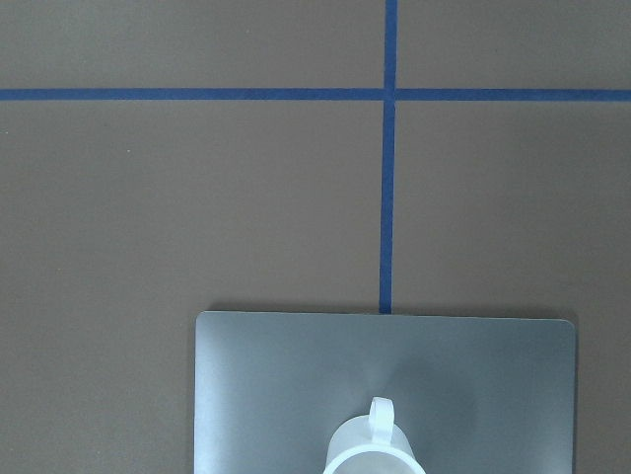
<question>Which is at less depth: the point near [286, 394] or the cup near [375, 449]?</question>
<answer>the cup</answer>
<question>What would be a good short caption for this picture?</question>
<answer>White cup on a grey panel</answer>
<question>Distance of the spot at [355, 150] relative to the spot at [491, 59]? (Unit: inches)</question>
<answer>5.2 inches</answer>
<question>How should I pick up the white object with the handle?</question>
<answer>Gently, keeping it upright</answer>
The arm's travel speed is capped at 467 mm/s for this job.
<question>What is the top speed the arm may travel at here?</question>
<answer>The arm may travel at up to 467 mm/s.</answer>
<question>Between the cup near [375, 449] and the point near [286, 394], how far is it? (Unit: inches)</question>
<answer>3.7 inches</answer>
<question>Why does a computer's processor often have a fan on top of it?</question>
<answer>The fan carries heat away so the processor doesn't overheat.</answer>
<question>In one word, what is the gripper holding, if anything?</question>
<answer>Nothing</answer>
